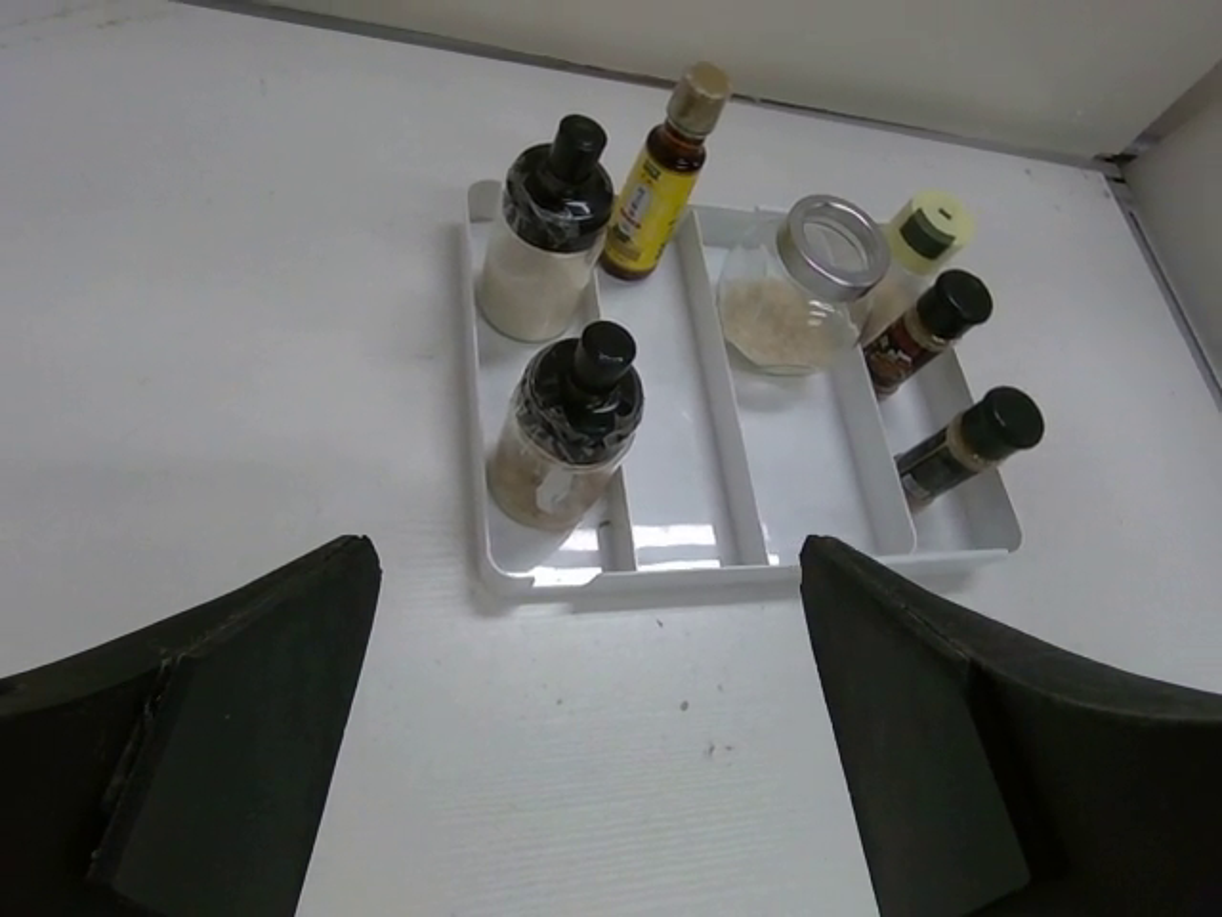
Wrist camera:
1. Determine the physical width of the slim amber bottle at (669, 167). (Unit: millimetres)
36
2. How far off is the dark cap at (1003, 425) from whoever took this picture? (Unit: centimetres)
42.1
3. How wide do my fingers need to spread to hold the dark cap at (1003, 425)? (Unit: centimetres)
4.4
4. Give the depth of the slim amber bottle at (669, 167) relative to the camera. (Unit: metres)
0.432
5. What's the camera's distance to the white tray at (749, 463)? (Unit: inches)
17.8
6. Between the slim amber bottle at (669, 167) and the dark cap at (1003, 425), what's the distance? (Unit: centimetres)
24.1
